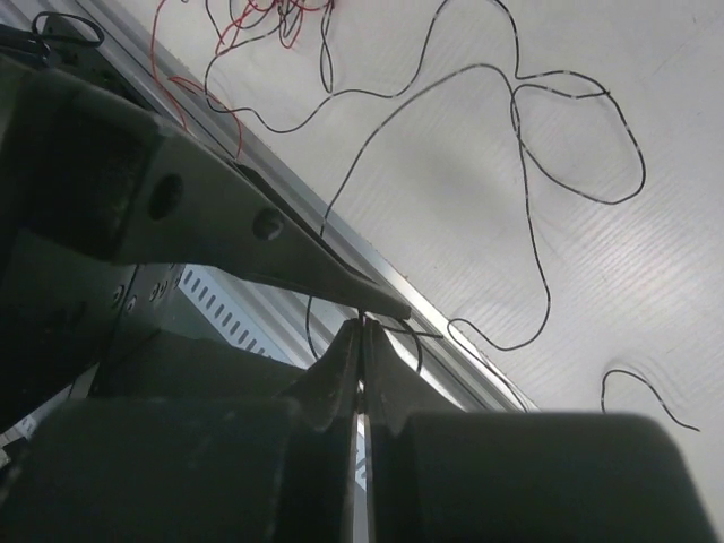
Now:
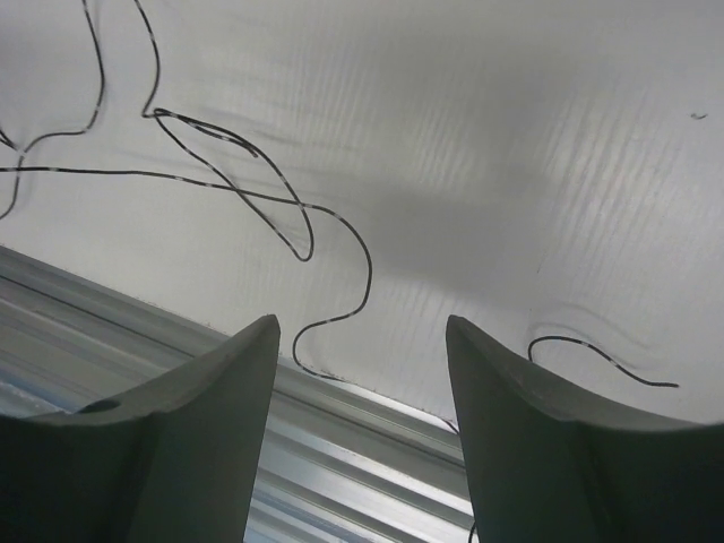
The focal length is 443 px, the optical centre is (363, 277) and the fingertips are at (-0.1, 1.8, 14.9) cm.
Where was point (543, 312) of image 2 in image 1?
[626, 355]
